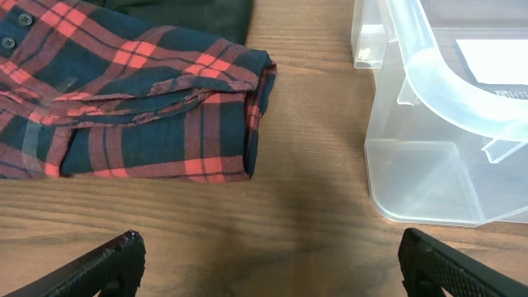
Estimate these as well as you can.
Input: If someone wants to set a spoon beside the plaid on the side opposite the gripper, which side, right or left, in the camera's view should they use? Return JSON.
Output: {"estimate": "left"}
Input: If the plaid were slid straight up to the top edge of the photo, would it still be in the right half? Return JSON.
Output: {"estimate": "no"}
